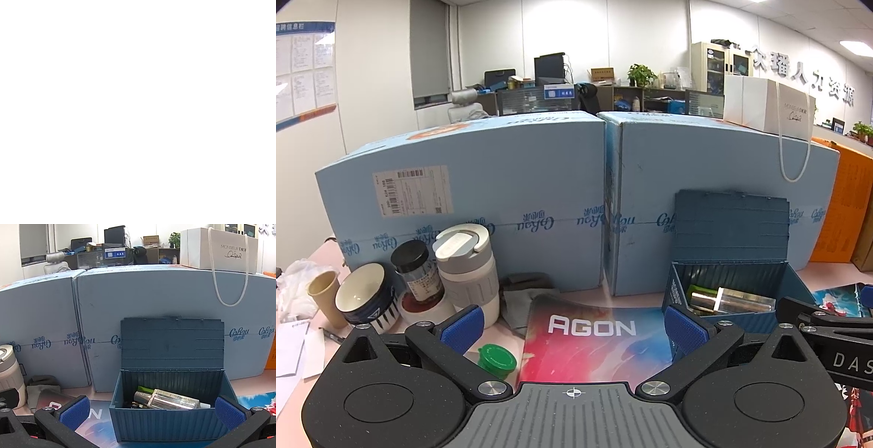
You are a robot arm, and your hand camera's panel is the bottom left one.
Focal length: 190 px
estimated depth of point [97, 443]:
326 millimeters
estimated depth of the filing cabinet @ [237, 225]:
3044 millimeters
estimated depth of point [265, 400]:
387 millimeters
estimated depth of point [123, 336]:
387 millimeters
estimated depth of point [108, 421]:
377 millimeters
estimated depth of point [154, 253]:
3441 millimeters
